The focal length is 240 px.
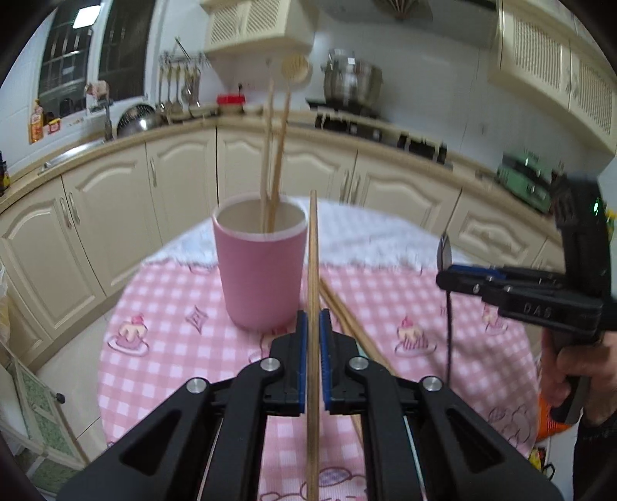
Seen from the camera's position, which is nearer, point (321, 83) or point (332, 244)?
point (332, 244)

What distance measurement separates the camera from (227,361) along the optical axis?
191mm

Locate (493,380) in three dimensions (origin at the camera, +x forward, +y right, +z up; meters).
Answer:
(0.186, 0.210, -0.142)

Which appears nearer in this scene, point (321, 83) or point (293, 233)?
point (293, 233)

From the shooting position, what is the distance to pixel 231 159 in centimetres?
113.7

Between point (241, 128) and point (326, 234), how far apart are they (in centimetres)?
95.0

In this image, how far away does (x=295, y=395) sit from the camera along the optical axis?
6.7 centimetres

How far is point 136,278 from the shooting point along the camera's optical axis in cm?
24.7

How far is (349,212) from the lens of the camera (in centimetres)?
45.3

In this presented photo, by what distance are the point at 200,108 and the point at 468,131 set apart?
1678 mm

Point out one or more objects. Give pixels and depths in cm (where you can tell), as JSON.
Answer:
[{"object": "wooden spoon", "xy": [287, 112]}, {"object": "pink checked tablecloth", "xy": [162, 347], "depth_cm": 18.6}, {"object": "pink cup", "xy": [259, 266], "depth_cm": 17.6}]

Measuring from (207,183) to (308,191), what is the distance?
63.4 cm

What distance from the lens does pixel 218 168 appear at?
47.97 inches

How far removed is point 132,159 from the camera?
0.76 m

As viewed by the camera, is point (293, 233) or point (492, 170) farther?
point (492, 170)

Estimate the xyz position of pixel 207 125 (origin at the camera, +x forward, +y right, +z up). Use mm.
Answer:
(1023, -546, 696)

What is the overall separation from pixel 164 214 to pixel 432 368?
1271 millimetres

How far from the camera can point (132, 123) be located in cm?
79.8
